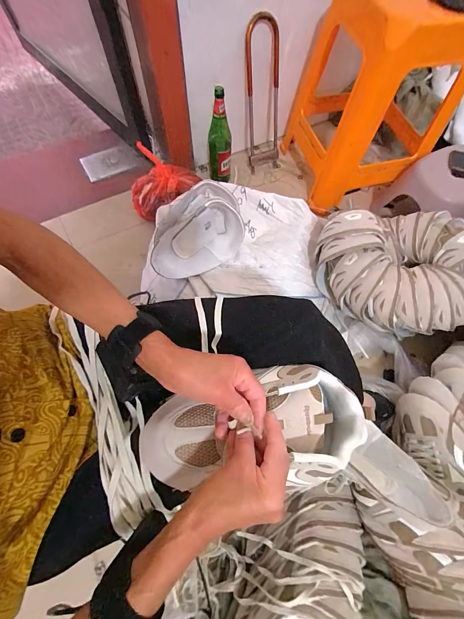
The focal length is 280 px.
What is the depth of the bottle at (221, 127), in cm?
82.7
